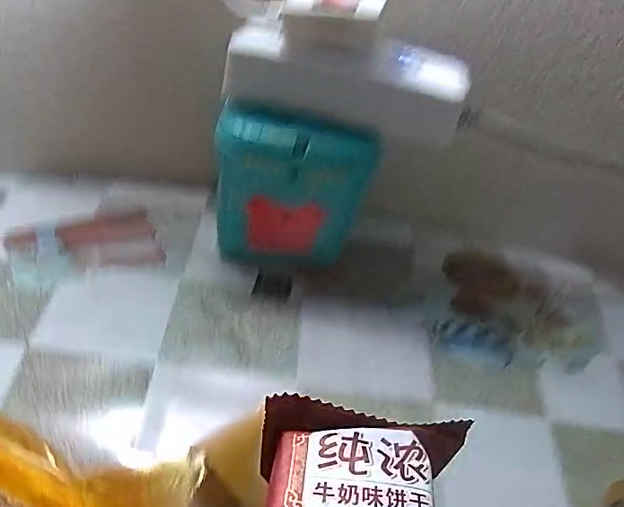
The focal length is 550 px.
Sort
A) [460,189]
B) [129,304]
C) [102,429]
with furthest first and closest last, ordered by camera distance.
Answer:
[460,189], [129,304], [102,429]

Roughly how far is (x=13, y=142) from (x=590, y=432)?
0.400 m

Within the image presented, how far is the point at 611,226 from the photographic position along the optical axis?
0.362 metres

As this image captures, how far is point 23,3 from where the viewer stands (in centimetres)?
28.3

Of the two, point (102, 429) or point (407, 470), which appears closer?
point (407, 470)

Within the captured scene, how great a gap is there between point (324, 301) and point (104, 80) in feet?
0.637

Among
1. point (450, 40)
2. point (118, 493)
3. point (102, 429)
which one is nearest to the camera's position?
point (118, 493)

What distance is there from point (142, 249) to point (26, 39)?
16.2cm

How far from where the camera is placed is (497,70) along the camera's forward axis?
306mm

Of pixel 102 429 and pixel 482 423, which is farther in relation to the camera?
pixel 482 423

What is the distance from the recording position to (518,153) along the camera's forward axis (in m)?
0.338

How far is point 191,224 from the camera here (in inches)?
13.01

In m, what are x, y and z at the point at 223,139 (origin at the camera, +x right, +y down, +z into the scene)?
(-0.043, -0.057, 0.264)

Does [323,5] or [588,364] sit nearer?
[323,5]

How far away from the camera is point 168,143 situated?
34.4 cm

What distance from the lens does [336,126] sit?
267 millimetres

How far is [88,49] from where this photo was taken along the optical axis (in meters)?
0.305

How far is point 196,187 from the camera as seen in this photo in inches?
14.21

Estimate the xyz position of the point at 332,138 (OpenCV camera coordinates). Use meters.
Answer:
(0.009, -0.056, 0.262)

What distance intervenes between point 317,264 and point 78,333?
13.7 cm

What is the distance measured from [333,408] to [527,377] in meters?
0.187

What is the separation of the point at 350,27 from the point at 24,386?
217 millimetres

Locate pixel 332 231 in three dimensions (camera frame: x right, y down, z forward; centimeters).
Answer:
(1.1, -1.2, 29.9)
